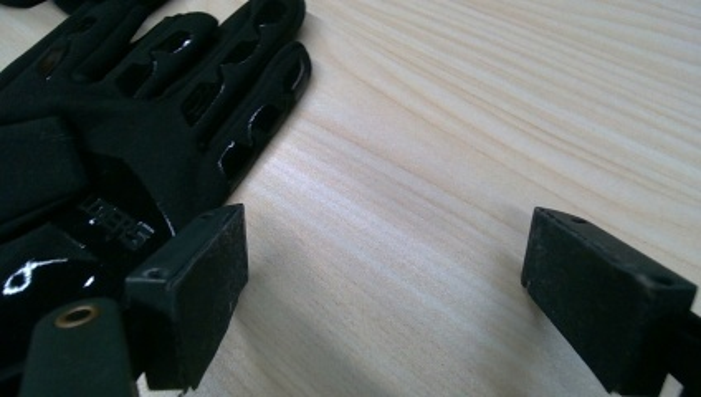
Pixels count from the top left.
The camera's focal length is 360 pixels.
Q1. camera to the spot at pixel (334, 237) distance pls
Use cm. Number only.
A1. 11.1

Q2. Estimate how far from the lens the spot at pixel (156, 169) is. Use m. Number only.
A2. 0.112

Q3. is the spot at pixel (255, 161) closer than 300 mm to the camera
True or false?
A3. true

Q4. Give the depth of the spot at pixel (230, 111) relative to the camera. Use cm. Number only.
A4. 12.5

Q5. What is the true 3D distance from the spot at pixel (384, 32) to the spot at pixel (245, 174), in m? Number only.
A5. 0.090

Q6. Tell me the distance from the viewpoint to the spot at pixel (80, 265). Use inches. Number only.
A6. 3.8

